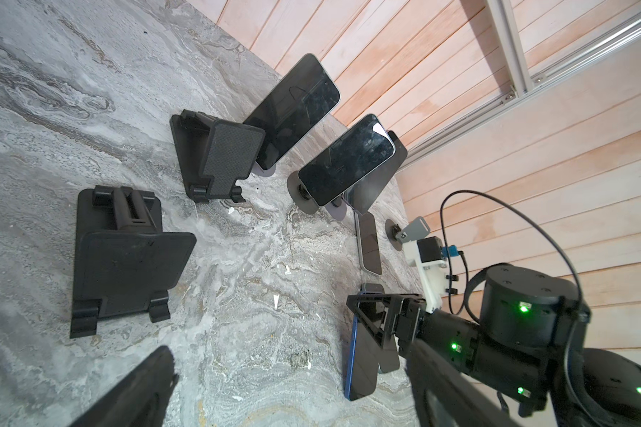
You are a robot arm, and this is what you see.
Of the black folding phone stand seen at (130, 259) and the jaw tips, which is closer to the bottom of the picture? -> the jaw tips
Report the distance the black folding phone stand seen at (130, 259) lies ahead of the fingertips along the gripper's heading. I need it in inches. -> 3.1 inches
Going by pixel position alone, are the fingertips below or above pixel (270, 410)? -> above
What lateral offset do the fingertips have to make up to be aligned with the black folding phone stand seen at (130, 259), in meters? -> 0.110 meters to the left
